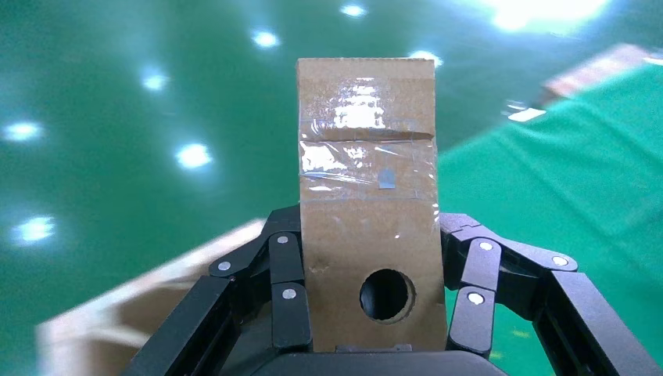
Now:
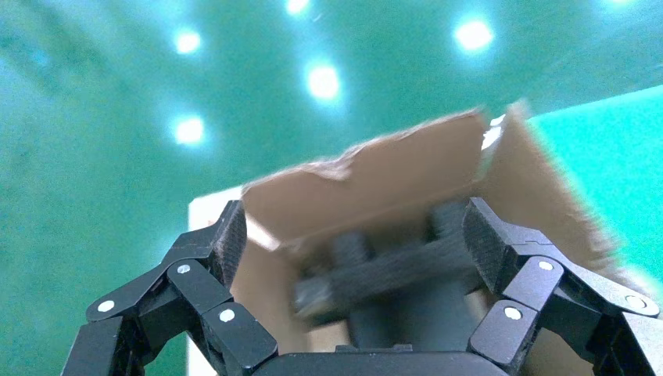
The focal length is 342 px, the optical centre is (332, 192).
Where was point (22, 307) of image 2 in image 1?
out of view
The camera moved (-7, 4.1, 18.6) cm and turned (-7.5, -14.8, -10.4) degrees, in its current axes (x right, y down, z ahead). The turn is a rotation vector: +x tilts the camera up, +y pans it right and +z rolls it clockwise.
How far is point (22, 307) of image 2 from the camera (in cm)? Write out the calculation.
In image 1: out of view, so can't triangulate
Estimated depth ≈ 43.6 cm
